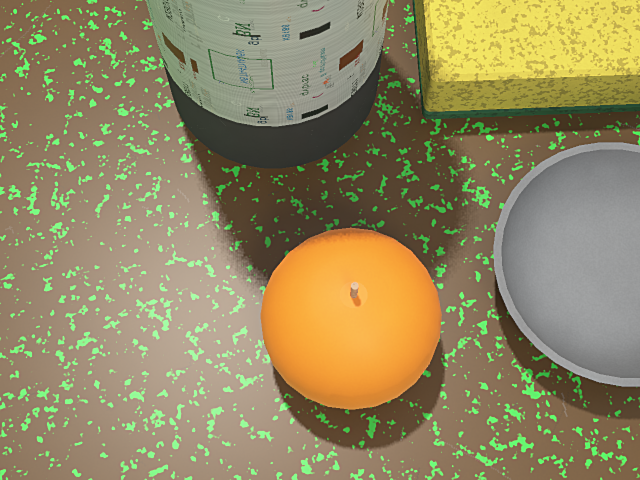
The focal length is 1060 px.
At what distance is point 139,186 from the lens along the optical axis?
0.429 meters

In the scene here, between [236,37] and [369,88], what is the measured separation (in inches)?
3.64

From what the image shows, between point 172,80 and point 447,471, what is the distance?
0.180m

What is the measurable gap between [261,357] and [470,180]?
0.111m

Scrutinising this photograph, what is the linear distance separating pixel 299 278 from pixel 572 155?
12.3cm

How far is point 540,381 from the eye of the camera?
0.404 meters

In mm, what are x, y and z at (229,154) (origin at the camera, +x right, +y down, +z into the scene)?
(-37, -35, 428)

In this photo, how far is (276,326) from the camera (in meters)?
0.361

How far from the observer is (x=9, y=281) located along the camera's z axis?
41.6 cm

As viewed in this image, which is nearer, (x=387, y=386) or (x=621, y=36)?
(x=387, y=386)

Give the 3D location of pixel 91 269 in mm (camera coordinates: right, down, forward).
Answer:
(-90, 12, 417)

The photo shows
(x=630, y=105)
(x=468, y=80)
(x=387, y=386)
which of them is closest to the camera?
(x=387, y=386)

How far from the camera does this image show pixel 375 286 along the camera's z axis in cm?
35.4

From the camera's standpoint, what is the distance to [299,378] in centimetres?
36.2

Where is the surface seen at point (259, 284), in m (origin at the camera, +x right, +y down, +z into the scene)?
(-0.024, 0.017, 0.416)

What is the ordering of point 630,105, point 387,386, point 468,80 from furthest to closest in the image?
point 630,105 > point 468,80 > point 387,386

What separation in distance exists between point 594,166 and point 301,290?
5.34 inches

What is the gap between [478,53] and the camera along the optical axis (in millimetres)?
410

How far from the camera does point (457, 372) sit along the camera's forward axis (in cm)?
40.5

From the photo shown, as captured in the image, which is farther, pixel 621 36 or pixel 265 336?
pixel 621 36

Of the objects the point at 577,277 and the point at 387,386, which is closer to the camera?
the point at 387,386

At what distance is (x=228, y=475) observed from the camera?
0.391m

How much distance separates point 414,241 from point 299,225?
46 mm
